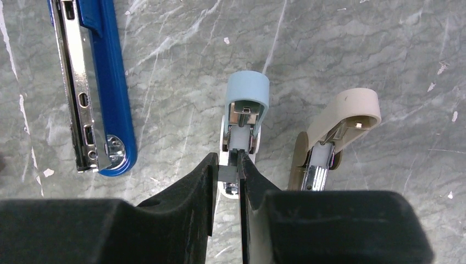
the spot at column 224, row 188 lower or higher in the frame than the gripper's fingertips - lower
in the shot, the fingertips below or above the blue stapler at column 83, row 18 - below
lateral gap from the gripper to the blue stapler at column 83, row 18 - 9.1 cm to the left
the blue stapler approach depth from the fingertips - 6.7 cm
